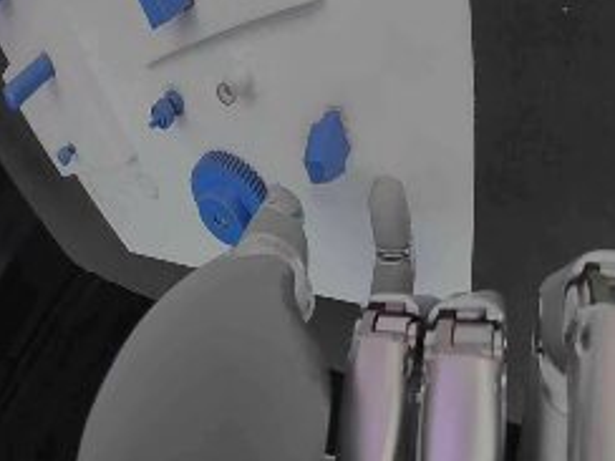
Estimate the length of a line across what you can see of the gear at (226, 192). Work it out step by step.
Actual size ≈ 4.2 cm
Opposite edges: (201, 218), (251, 168)
Apparent size = √((251 − 201)² + (218 − 168)²) = 71 px
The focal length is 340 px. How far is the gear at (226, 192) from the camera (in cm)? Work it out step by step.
Distance from the camera = focal length × actual size ÷ apparent size = 340 × 4.2 ÷ 71 = 20.1 cm
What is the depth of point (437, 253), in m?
0.174
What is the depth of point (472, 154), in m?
0.130
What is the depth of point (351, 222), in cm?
18.6
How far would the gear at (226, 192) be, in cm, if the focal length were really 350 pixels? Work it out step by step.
Distance from the camera = focal length × actual size ÷ apparent size = 350 × 4.2 ÷ 71 = 20.7 cm
